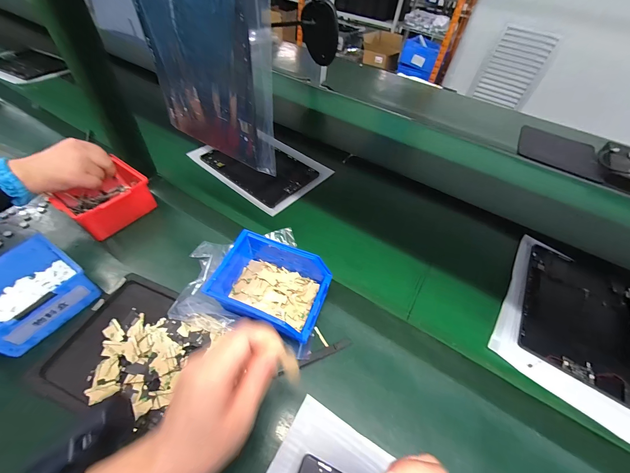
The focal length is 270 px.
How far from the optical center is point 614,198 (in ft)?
2.227

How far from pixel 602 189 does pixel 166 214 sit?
1.052 metres

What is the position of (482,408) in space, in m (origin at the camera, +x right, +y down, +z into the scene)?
(0.213, 0.218, 0.339)

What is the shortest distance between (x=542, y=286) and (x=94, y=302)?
747 mm

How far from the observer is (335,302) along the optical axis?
16.47 inches

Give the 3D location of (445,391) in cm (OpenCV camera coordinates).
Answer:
(17.0, 20.1, 34.8)

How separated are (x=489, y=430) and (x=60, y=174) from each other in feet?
2.420

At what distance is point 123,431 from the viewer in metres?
0.233

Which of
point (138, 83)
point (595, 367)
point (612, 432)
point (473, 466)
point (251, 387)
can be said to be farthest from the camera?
point (138, 83)

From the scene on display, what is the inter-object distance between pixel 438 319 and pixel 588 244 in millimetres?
614

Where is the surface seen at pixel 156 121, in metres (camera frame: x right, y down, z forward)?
(-0.329, -0.239, 0.557)

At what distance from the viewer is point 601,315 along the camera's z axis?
1.465 ft

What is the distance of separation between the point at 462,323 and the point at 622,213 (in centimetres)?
62.7

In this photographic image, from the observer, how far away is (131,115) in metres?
0.500

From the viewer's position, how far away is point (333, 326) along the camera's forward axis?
1.274ft

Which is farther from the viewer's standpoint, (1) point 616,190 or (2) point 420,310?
(1) point 616,190

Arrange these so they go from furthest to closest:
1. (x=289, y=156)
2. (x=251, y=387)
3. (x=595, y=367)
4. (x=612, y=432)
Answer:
(x=289, y=156) → (x=595, y=367) → (x=612, y=432) → (x=251, y=387)

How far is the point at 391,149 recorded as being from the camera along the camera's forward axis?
0.949 m

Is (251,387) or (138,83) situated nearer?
(251,387)

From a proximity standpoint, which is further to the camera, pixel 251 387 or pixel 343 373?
pixel 343 373

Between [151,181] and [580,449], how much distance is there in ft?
2.678

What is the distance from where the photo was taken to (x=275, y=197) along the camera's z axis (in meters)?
0.571

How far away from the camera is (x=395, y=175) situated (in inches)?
28.40
